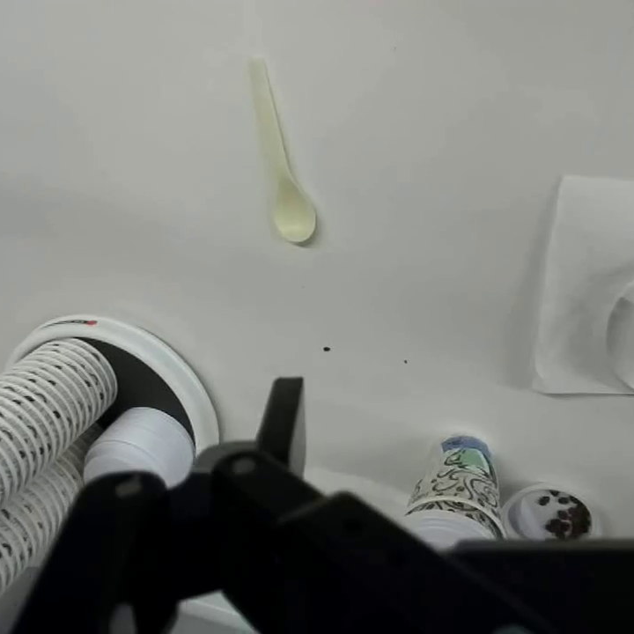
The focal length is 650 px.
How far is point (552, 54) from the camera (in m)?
0.45
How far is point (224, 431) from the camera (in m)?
0.66
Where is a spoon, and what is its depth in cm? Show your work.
Pixel: (280, 163)
Endpoints: (251, 93), (303, 245)
Apparent size = sqrt((303 - 251)**2 + (245 - 93)**2) = 161 px
Physical size ~ 12.7 cm
Depth = focal length * physical size / apparent size = 650 * 12.7 / 161 = 51.3 cm
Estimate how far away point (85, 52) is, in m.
0.53
